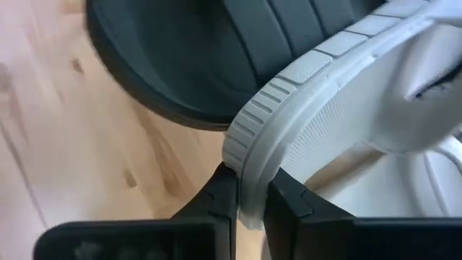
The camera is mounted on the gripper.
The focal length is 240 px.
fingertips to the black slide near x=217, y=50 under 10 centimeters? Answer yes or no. Yes.
